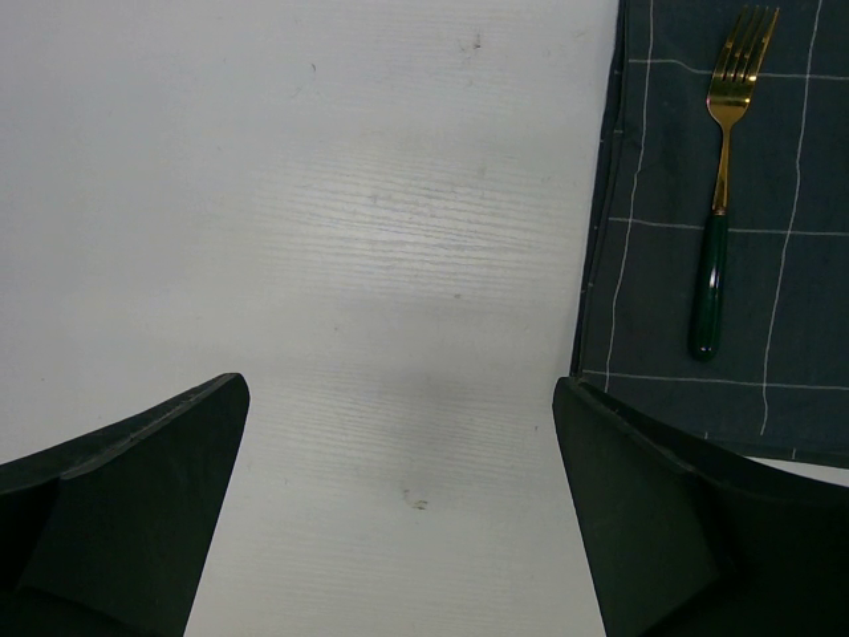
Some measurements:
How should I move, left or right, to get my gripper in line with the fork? right
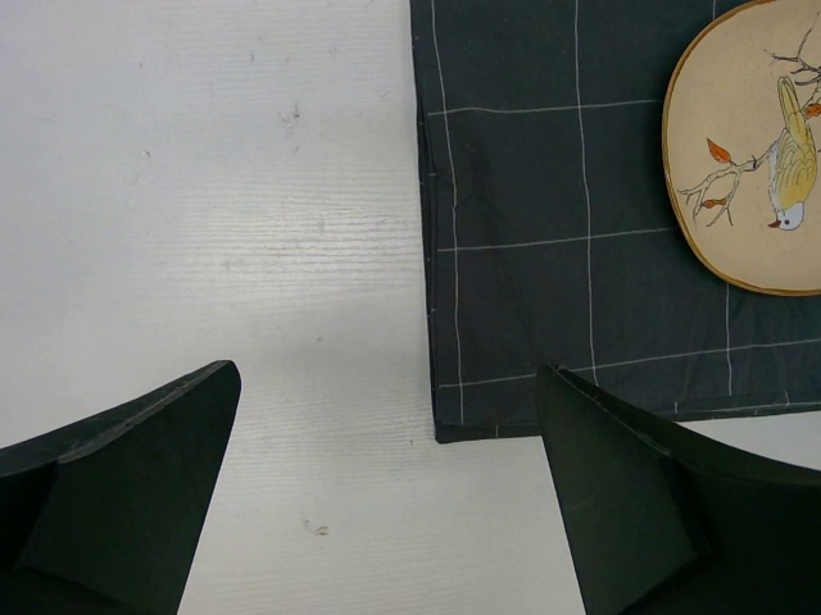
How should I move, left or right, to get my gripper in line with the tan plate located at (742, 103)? right
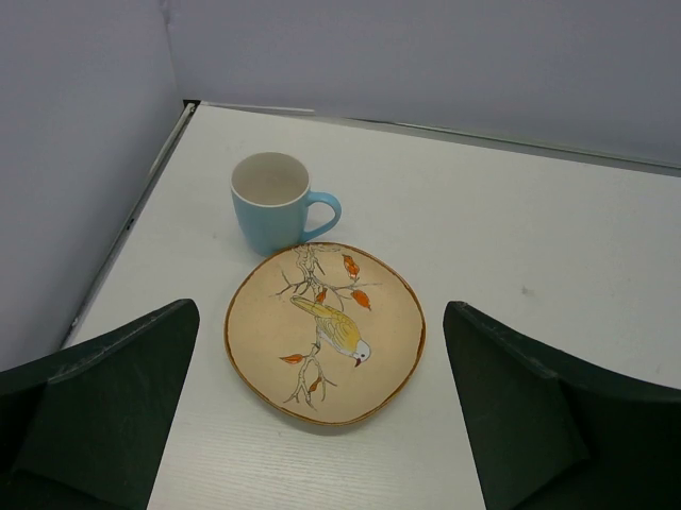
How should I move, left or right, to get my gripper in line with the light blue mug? left
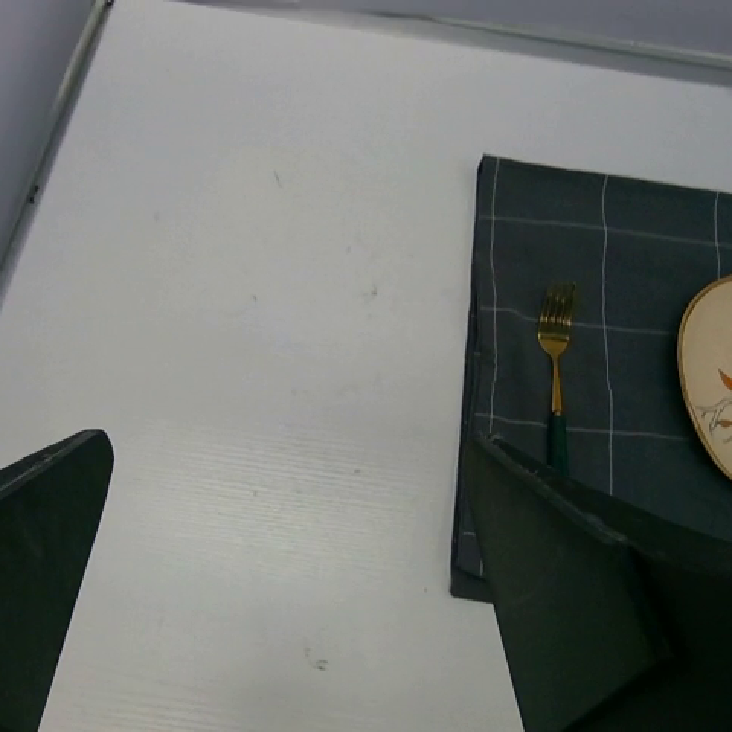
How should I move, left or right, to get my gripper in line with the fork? right
